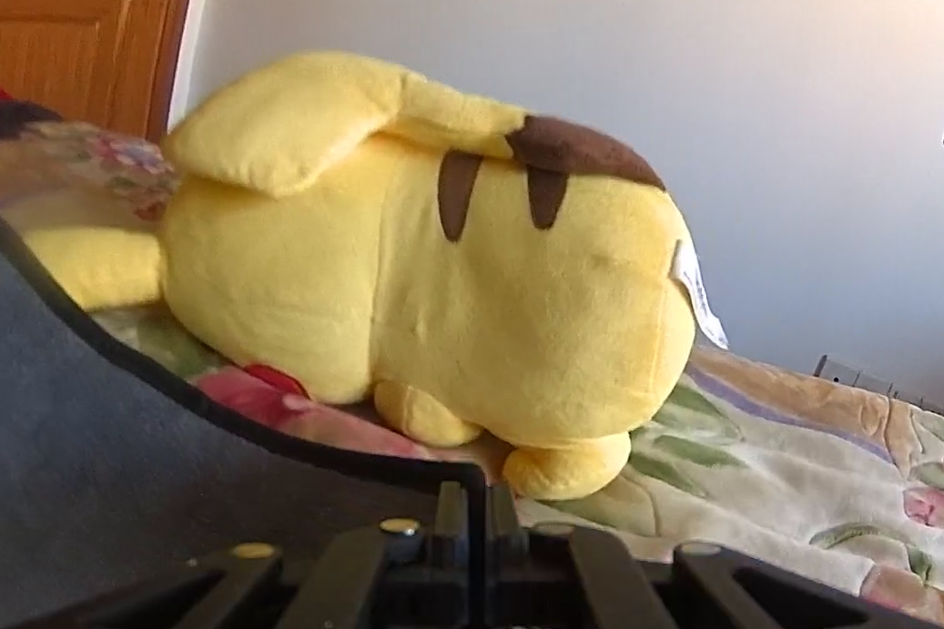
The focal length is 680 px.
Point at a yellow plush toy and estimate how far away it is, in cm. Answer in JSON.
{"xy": [440, 253], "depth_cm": 39.9}
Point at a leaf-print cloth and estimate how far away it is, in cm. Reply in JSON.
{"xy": [885, 500], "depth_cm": 47.0}
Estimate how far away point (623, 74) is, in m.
1.258
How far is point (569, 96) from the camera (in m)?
1.309
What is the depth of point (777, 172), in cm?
120.5
